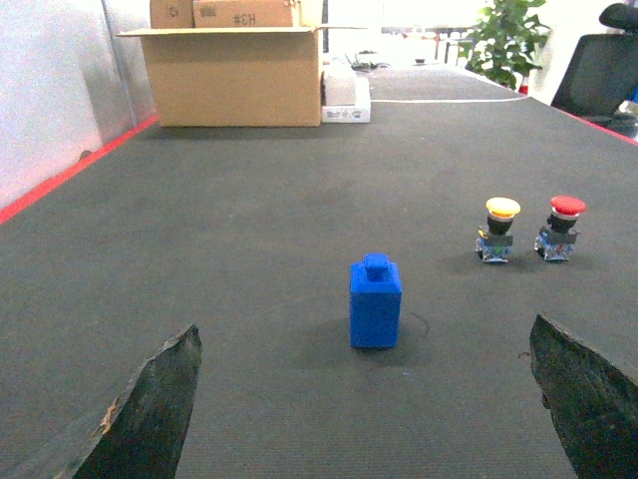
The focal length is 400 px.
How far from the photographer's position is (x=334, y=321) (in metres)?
0.43

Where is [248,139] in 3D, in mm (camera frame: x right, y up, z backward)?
(-204, 282, -1023)

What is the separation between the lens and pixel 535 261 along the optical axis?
51.7 centimetres

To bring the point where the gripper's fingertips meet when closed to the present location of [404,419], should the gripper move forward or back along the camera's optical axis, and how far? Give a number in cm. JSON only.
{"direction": "forward", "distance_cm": 22.9}

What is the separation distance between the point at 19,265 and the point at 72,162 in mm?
457

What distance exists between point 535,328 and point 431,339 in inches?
12.45

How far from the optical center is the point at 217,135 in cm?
105.1

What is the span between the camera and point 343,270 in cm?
51.0

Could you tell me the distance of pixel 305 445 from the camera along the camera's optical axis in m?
0.31

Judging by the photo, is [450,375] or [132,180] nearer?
[450,375]

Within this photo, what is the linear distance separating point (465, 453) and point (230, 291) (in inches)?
11.77

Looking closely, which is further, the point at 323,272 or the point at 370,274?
the point at 323,272

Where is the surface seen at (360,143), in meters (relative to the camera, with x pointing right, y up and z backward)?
(0.076, 0.261, -0.985)

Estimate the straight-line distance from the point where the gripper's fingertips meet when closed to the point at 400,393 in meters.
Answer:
0.28

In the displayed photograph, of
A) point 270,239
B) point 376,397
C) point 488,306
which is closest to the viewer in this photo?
point 376,397

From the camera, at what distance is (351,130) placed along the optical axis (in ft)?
3.56

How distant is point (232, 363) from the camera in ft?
1.25

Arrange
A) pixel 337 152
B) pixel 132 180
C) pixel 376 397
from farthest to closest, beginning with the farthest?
1. pixel 337 152
2. pixel 132 180
3. pixel 376 397

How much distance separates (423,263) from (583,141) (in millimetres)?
756

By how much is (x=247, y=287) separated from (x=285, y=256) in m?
0.08

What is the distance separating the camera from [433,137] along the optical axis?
3.393 ft

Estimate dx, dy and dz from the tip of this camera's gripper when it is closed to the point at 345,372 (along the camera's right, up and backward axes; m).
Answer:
(0.006, -0.090, -0.270)

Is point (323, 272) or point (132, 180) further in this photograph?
point (132, 180)

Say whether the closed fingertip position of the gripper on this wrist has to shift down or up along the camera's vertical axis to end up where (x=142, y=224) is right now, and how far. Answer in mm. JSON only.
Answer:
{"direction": "up", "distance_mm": 64}

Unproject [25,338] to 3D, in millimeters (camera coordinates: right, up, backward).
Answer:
(-315, -92, -417)

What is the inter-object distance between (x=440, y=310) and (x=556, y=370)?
1.178 ft

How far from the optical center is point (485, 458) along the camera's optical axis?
301mm
